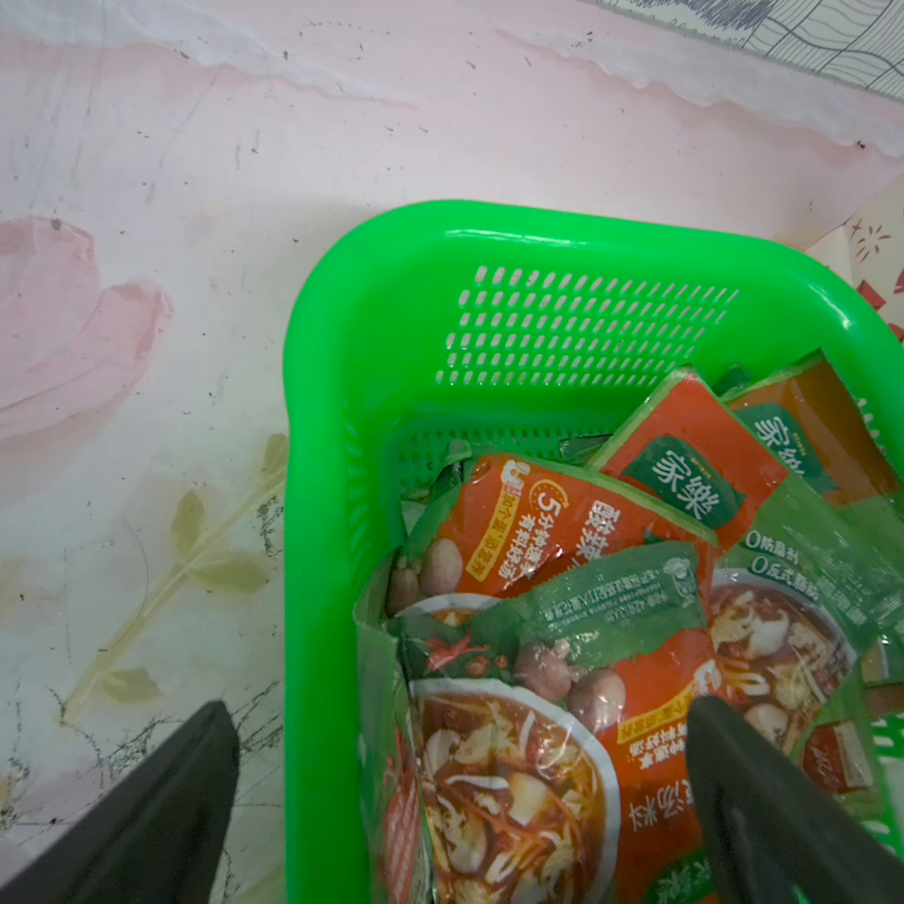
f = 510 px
What is the projected distance from the fingertips to the green basket at (499, 325) along the approach direction? Use a full sentence. -> Only counting the approach direction, the green basket at (499, 325) is forward of the fingertip plane by 0.159 m.
to reach the packet at (800, 412) do the jaws go right? -> Yes.
What's the forward offset of the packet at (800, 412) from the fingertips along the tool axis? Use a full sentence. -> The forward offset of the packet at (800, 412) from the gripper's fingertips along the gripper's pointing direction is 0.149 m.
Could you tell me how far to the left or right the green basket at (499, 325) is from the fingers? Use a full sentence. -> The lateral move that lines the hand up with the green basket at (499, 325) is 0.016 m right.
Where does the green basket at (499, 325) lie vertically with respect to the gripper's line of approach, according to the wrist camera? Use a full sentence. -> In the eye-in-hand camera, the up/down gap between the gripper's aim and the green basket at (499, 325) is 0.030 m up.
